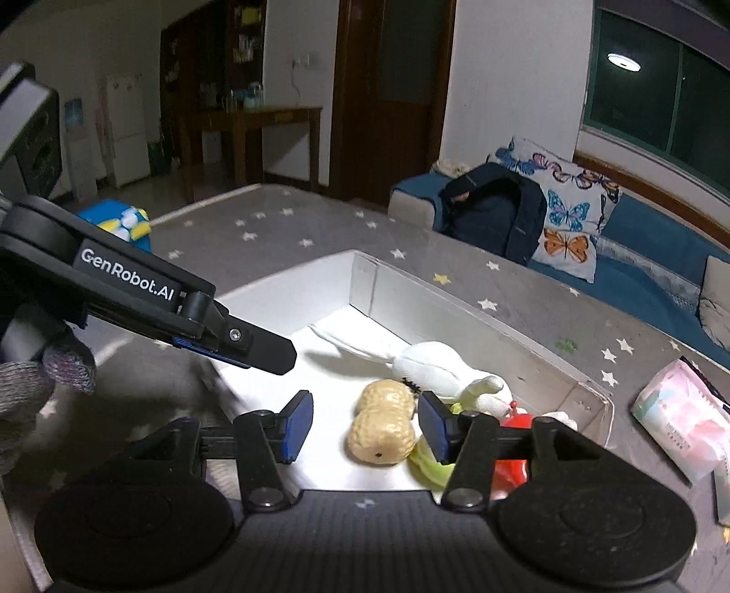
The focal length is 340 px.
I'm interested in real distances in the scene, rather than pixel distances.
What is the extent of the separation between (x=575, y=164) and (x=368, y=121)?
1517mm

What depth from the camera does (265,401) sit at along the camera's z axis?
26.4 centimetres

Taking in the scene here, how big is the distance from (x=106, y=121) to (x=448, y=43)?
3760mm

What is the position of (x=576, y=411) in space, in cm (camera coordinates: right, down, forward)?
(16.3, 7.5, 21.7)

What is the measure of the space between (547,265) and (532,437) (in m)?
1.388

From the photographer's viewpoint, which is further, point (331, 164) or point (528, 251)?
point (331, 164)

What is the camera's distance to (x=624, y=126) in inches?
60.01

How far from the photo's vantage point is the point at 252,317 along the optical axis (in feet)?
0.944

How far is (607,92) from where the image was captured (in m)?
1.468

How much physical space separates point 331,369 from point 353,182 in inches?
97.95

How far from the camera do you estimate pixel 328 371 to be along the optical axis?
29.5 cm

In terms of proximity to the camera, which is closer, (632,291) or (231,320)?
(231,320)

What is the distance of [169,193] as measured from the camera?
2750 millimetres

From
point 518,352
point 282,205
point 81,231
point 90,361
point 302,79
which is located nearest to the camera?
point 81,231

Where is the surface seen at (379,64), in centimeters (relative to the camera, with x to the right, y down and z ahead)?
(9.8, -179.2, 194.2)

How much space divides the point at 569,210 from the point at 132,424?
1.597 m

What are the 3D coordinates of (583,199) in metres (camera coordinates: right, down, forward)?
(0.967, -0.512, 1.217)

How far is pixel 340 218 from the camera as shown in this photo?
0.593m

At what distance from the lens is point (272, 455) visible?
7.2cm

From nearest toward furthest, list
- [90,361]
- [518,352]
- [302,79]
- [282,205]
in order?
[90,361] → [518,352] → [282,205] → [302,79]

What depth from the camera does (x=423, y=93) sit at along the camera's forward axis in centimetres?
188.8

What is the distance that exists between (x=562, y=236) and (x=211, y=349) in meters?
1.484

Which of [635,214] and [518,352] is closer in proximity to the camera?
[518,352]
